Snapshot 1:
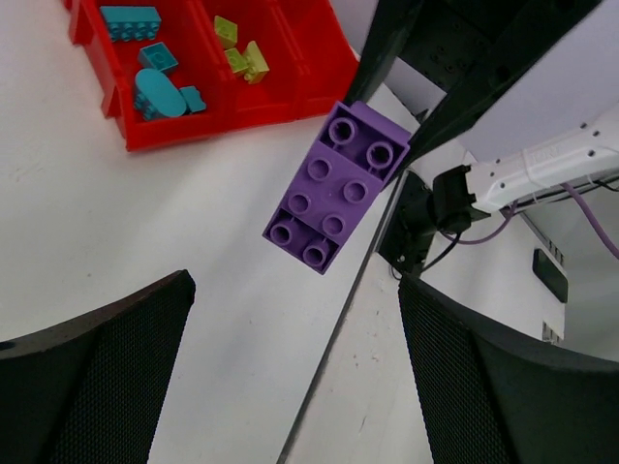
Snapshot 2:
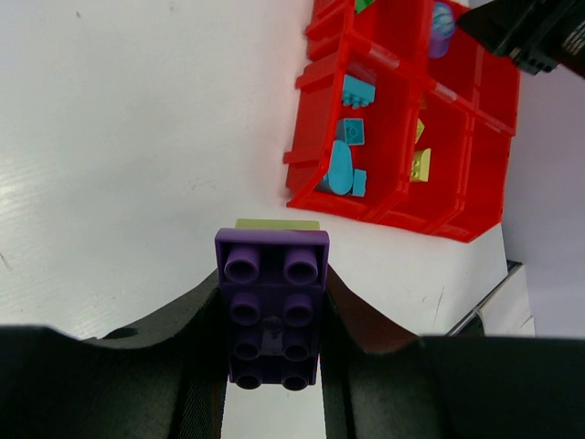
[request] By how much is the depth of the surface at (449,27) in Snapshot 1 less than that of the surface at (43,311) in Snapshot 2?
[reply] 101 millimeters
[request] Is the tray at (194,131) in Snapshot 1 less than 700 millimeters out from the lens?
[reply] yes
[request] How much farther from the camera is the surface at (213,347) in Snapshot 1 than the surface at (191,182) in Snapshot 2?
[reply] 60 millimeters
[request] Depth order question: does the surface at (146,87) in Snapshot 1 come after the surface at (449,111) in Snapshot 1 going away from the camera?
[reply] yes
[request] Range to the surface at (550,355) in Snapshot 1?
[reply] 75 millimeters
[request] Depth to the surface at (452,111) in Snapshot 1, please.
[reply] 180 millimeters
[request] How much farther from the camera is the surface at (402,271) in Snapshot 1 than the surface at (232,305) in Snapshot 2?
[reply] 507 millimeters
